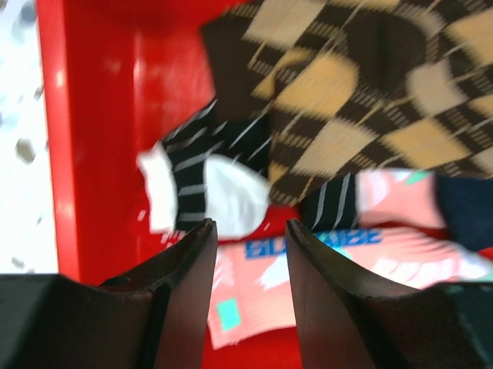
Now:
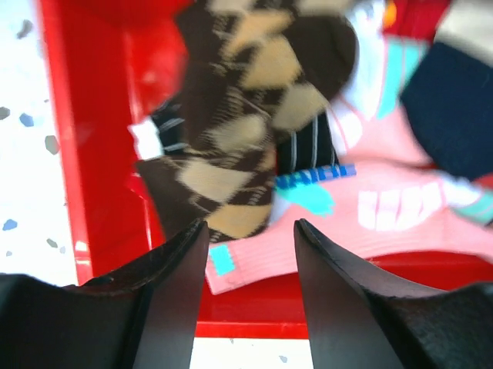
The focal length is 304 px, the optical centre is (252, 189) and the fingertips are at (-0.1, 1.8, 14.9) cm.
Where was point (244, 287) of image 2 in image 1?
[246, 338]
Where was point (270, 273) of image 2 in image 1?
[274, 325]
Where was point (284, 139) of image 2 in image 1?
[312, 190]
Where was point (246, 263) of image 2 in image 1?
[252, 317]
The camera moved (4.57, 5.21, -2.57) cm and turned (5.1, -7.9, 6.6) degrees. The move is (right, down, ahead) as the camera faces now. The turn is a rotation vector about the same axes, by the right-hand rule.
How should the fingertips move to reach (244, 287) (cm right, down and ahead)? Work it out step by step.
Same point in image 1: (246, 338)
Lens distortion: small
With the camera's turn undone = (246, 338) rotated by (-5.1, 7.9, -6.6) degrees = (309, 372)
Parallax in y = 372 - 287 = 85 px
Pixels from centre = 372 - 189 = 183 px
Depth = (focal length * move down - pixels from centre * move ahead) / parallax = (304 * 5.21 - 183 * (-2.57)) / 85 = (1583.84 - (-470.31)) / 85 = 2054.15 / 85 = 24.2 cm
Right of the camera = (x - centre x) * depth / focal length = (244 - 252) * 24.2 / 304 = -0.6 cm
Down from the camera = (y - centre y) * depth / focal length = (287 - 189) * 24.2 / 304 = 7.8 cm
Offset = (right, down, depth) - fingertips = (-0.6, 7.8, 24.2) - (-0.1, 1.8, 14.9) = (-0.5, 6.0, 9.3) cm
Is that point where the fingertips would close? no
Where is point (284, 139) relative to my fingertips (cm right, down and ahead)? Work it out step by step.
Same point in image 1: (312, 190)
Lens distortion: small
With the camera's turn undone = (312, 190) rotated by (-5.1, 7.9, -6.6) degrees = (359, 208)
Parallax in x = 359 - 284 = 75 px
Pixels from centre = 359 - 252 = 107 px
Depth = (focal length * move right - pixels from centre * move ahead) / parallax = (304 * 4.57 - 107 * (-2.57)) / 75 = (1389.28 - (-274.99)) / 75 = 1664.27 / 75 = 22.2 cm
Right of the camera = (x - centre x) * depth / focal length = (284 - 252) * 22.2 / 304 = 2.3 cm
Down from the camera = (y - centre y) * depth / focal length = (139 - 189) * 22.2 / 304 = -3.7 cm
Offset = (right, down, depth) - fingertips = (2.3, -3.7, 22.2) - (-0.1, 1.8, 14.9) = (2.4, -5.5, 7.3) cm
Is that point where the fingertips would close? no
